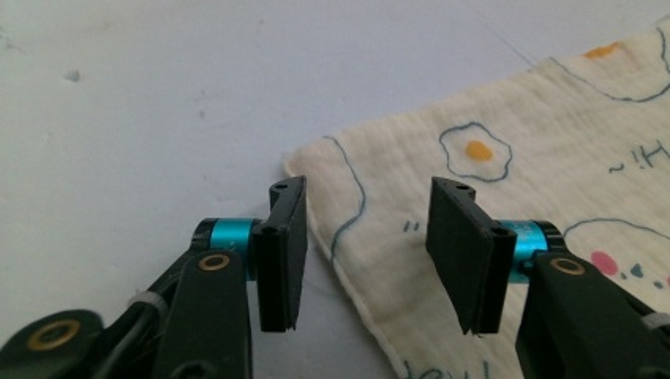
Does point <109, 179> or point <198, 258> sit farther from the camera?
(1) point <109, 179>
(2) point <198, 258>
1

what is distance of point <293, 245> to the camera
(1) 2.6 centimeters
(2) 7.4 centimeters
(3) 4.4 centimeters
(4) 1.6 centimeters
2

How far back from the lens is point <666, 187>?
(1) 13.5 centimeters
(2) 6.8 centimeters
1

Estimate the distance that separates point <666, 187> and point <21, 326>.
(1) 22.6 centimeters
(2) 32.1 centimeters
1

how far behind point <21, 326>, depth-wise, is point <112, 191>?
2.2 centimeters

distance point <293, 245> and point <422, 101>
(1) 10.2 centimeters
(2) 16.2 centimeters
1

